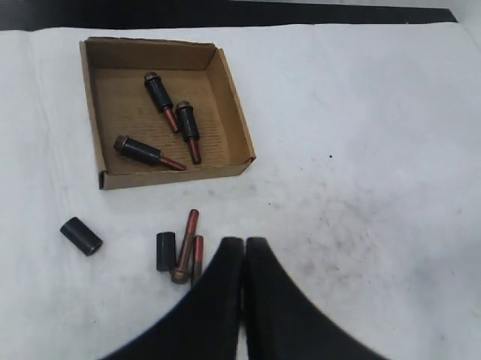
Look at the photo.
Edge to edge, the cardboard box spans 156 millimetres.
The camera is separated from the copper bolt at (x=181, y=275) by 334 millimetres.
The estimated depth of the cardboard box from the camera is 460 millimetres.
